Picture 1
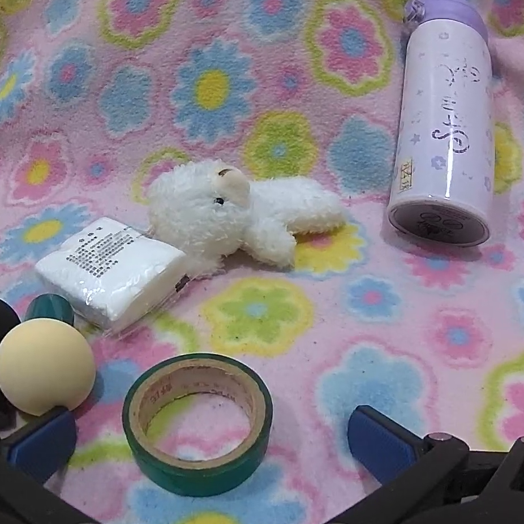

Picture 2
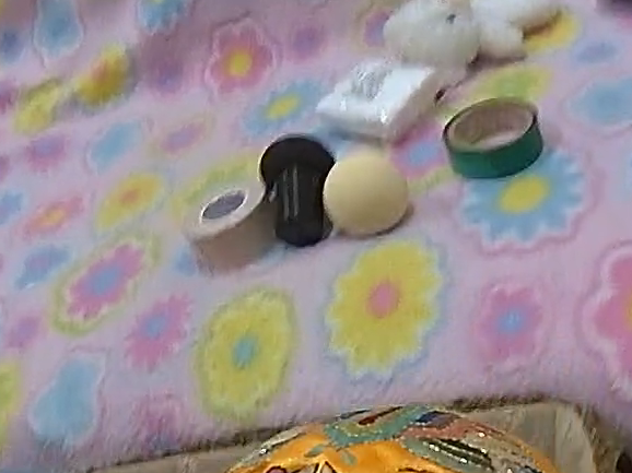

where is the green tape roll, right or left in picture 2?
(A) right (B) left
A
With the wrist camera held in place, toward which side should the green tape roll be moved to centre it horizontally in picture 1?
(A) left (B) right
B
